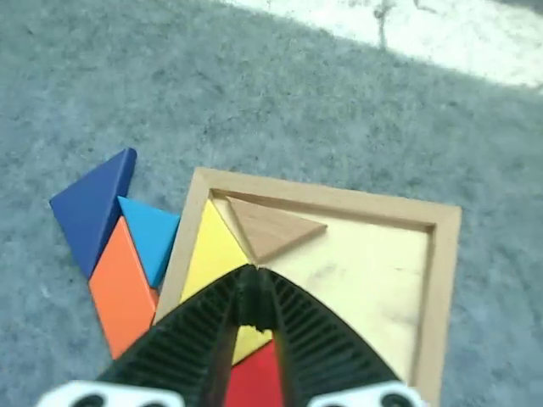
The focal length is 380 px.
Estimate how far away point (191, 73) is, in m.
0.21
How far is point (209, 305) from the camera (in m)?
0.10
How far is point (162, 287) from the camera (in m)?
0.17
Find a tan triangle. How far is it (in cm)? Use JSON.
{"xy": [272, 231], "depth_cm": 17.0}
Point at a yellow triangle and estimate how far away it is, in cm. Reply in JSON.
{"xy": [217, 253], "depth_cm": 17.0}
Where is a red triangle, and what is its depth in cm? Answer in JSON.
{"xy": [255, 385], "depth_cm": 15.5}
